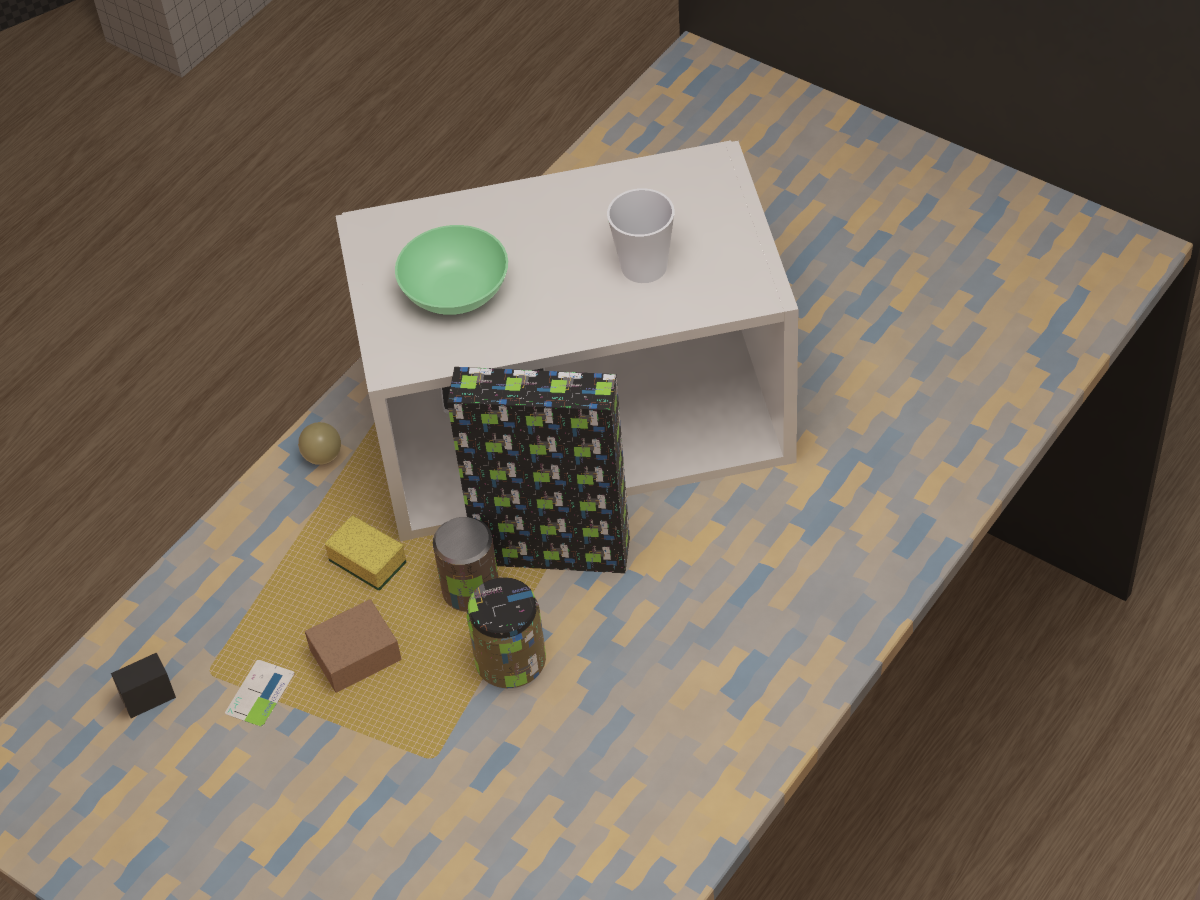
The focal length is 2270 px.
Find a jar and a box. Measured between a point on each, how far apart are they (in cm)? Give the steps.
Jar: at (506, 633), depth ≈ 271.0 cm
Box: at (543, 465), depth ≈ 274.4 cm
Offset across the image ≈ 20.5 cm
Depth offset = 274.4 - 271.0 = 3.4 cm
Total distance = √(offset across the image² + depth offset²) = √(20.5² + 3.4²) = 20.8 cm
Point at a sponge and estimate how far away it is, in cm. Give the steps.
Position in the image: (365, 552)
Opposite edges: (334, 533), (397, 571)
Span in the image = √((397 - 334)² + (571 - 533)²) = 74 px
True span ≈ 9.6 cm
Distance = focal length × true span / span in the image = 2270 × 9.6 / 74 = 294.5 cm
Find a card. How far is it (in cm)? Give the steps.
Position in the image: (259, 693)
Opposite edges: (243, 720), (275, 665)
Span in the image = √((275 - 243)² + (720 - 665)²) = 64 px
True span ≈ 8.2 cm
Distance = focal length × true span / span in the image = 2270 × 8.2 / 64 = 290.8 cm
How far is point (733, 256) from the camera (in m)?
2.827
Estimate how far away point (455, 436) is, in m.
2.719
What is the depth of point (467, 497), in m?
2.812
